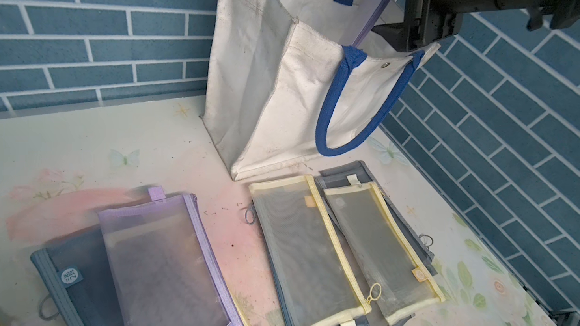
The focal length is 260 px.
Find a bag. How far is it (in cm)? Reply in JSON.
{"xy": [282, 108], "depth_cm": 37.2}
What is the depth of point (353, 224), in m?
0.455
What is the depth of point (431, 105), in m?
0.654
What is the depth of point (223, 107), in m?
0.455
